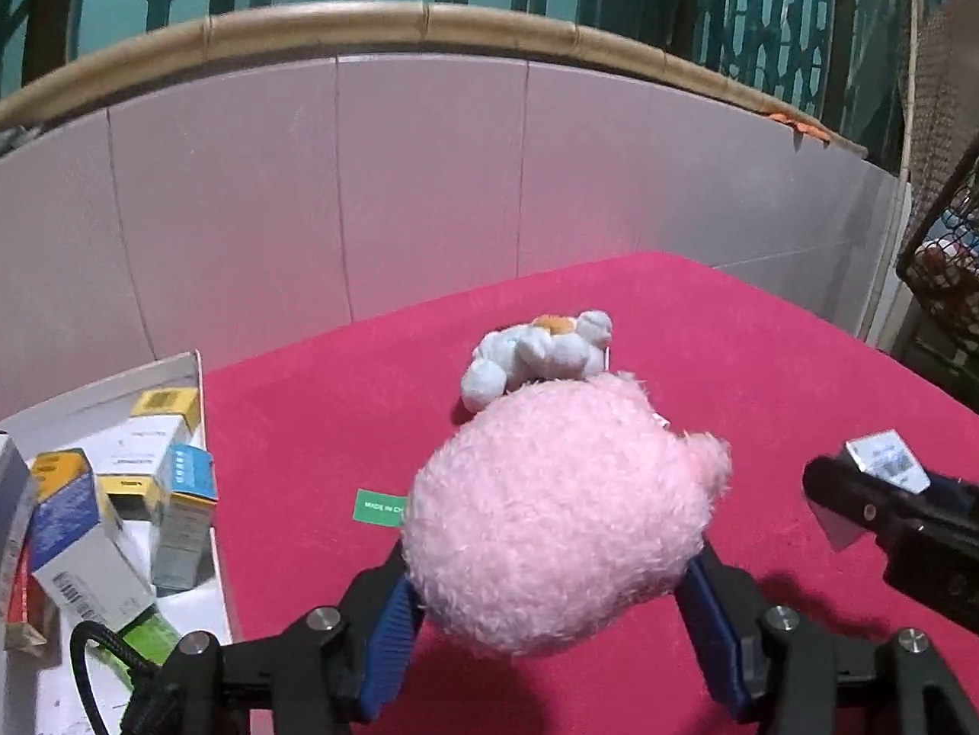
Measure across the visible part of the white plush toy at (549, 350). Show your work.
Actual span ≈ 10.4 cm
Edges: (462, 378), (611, 331)
Span in the image = √((611 - 462)² + (378 - 331)²) = 156 px
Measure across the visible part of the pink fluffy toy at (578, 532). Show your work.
Actual span ≈ 5.5 cm
Edges: (502, 398), (623, 610)
Span in the image = √((623 - 502)² + (610 - 398)²) = 244 px
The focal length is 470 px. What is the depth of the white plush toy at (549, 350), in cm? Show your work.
Distance = focal length · actual span / span in the image = 470 · 10.4 / 156 = 31.3 cm
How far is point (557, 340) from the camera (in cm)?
30.0
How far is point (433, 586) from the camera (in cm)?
8.9
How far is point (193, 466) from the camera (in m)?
0.172
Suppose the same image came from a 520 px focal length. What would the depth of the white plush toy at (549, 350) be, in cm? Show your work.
Distance = focal length · actual span / span in the image = 520 · 10.4 / 156 = 34.7 cm
